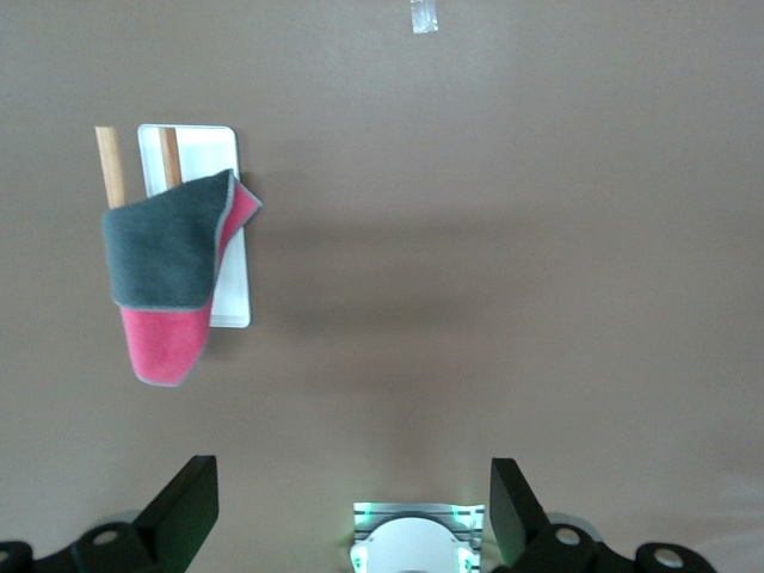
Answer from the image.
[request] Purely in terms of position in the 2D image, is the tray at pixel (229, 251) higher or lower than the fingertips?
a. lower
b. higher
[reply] b. higher
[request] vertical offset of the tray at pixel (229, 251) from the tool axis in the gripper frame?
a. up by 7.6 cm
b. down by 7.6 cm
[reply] a. up by 7.6 cm
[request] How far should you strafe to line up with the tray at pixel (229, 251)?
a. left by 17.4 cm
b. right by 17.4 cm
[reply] a. left by 17.4 cm
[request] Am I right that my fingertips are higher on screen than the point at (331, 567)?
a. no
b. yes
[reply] b. yes
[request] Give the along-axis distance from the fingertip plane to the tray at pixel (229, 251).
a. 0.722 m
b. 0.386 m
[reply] b. 0.386 m
